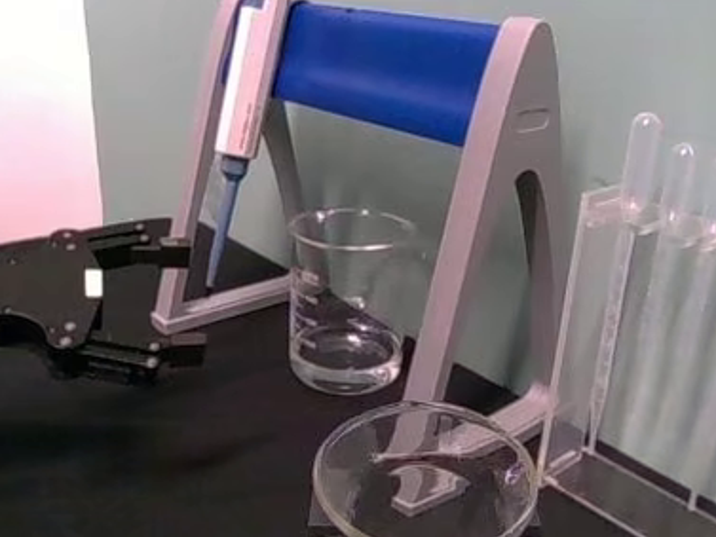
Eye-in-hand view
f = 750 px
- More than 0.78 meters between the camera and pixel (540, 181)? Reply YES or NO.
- NO
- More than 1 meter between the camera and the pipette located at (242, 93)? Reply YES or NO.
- NO
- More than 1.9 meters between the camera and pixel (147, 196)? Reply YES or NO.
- NO
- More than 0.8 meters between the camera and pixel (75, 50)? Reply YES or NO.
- YES
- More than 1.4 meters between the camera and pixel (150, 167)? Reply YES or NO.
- NO
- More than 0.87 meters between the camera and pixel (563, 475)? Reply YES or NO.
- NO
